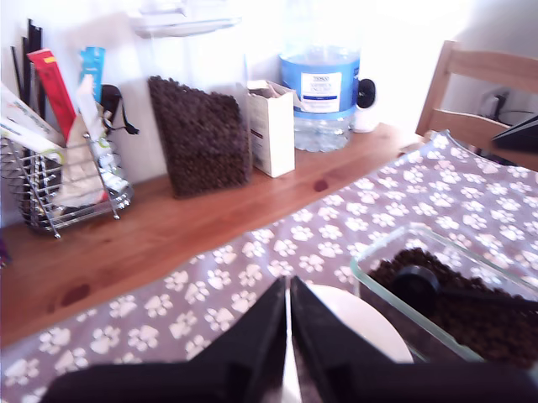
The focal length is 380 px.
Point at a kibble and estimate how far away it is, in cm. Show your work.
Pixel: (204, 138)
Opposite edges: (193, 89), (216, 189)
Size in pixels = √((216 − 193)² + (189 − 89)²) = 103 px
Physical size ≈ 16.6 cm
Distance from the camera = focal length × physical size ÷ size in pixels = 380 × 16.6 ÷ 103 = 61.2 cm
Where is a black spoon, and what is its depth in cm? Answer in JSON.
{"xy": [415, 285], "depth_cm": 38.9}
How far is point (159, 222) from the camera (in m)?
0.589
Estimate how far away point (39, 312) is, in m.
0.449
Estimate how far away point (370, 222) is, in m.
0.568
